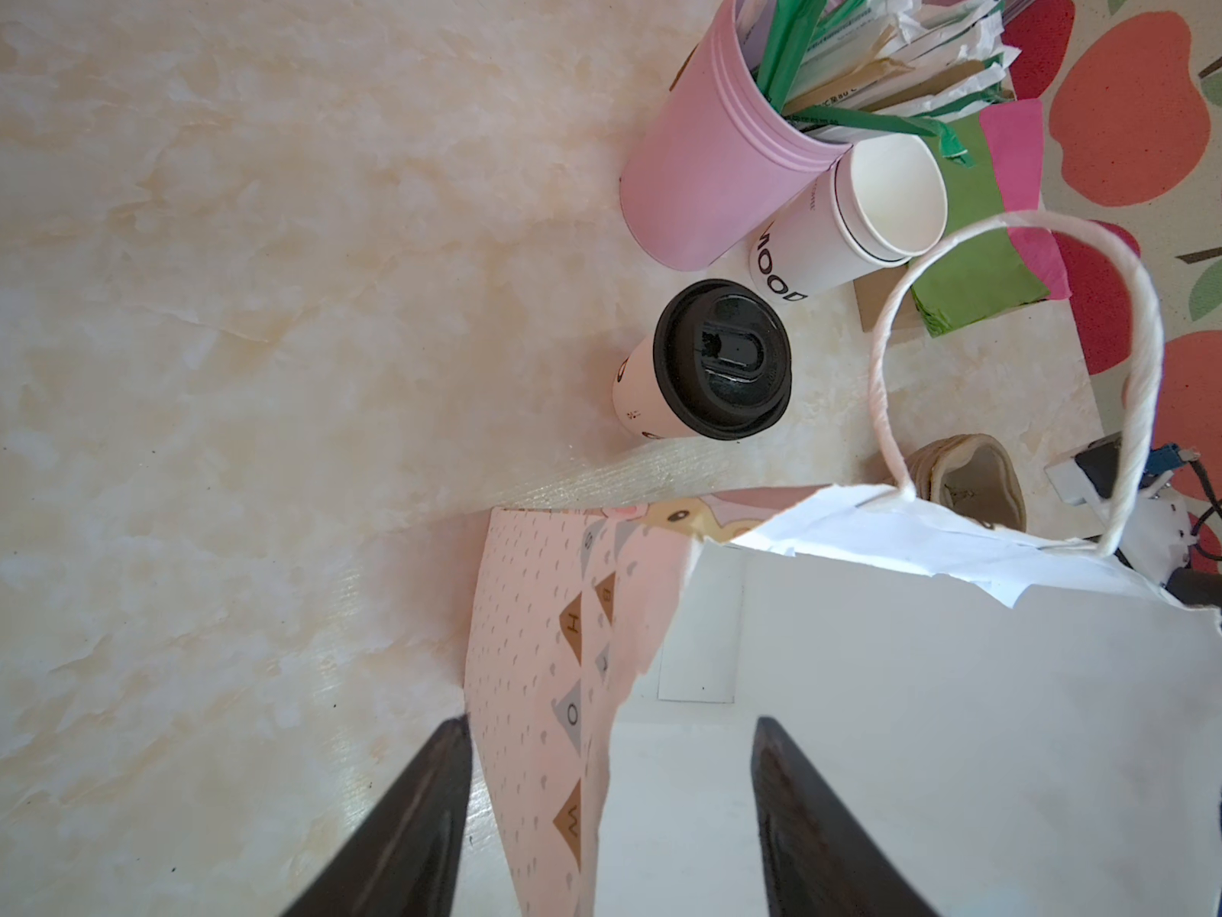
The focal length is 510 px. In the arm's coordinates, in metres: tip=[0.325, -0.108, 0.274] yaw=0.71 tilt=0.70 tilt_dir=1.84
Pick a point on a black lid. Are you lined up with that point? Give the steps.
Black lid: pixel (721, 341)
Spot straight below the gripper: (470, 593)
Offset right in the image ≈ 0.118 m
Offset up in the image ≈ 0.134 m
Image right, in the arm's axes = (cos(yaw), sin(yaw)) = (cos(0.71), sin(0.71)) = (0.758, 0.652)
Image up, in the arm's axes = (-sin(yaw), cos(yaw)) = (-0.652, 0.758)
Move = offset right · image right + offset up · image up = 0.118 · (0.758, 0.652) + 0.134 · (-0.652, 0.758) = (0.002, 0.179) m
New position = tip + move = (0.325, -0.108) + (0.002, 0.179) = (0.327, 0.071) m
Length of the move = √(0.002² + 0.179²) = 0.179 m
Lined up (within 0.02 m)? 0.179 ≥ 0.02, so no
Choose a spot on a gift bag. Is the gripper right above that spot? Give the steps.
Gift bag: pixel (975, 756)
Spot straight below the gripper: (470, 593)
Offset right in the image ≈ 0.194 m
Offset up in the image ≈ -0.052 m
Image right, in the arm's axes = (cos(yaw), sin(yaw)) = (cos(0.71), sin(0.71)) = (0.758, 0.652)
Image up, in the arm's axes = (-sin(yaw), cos(yaw)) = (-0.652, 0.758)
Move = offset right · image right + offset up · image up = 0.194 · (0.758, 0.652) + (-0.052) · (-0.652, 0.758) = (0.181, 0.087) m
New position = tip + move = (0.325, -0.108) + (0.181, 0.087) = (0.506, -0.021) m
Length of the move = √(0.181² + 0.087²) = 0.201 m
Lined up (within 0.02 m)? 0.201 ≥ 0.02, so no
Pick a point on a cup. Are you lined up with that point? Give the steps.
Cup: pixel (884, 192)
Spot straight below the gripper: (470, 593)
Offset right in the image ≈ 0.246 m
Offset up in the image ≈ 0.245 m
Image right, in the arm's axes = (cos(yaw), sin(yaw)) = (cos(0.71), sin(0.71)) = (0.758, 0.652)
Image up, in the arm's axes = (-sin(yaw), cos(yaw)) = (-0.652, 0.758)
Move = offset right · image right + offset up · image up = 0.246 · (0.758, 0.652) + 0.245 · (-0.652, 0.758) = (0.027, 0.346) m
New position = tip + move = (0.325, -0.108) + (0.027, 0.346) = (0.352, 0.238) m
Length of the move = √(0.027² + 0.346²) = 0.347 m
Lined up (within 0.02 m)? 0.347 ≥ 0.02, so no
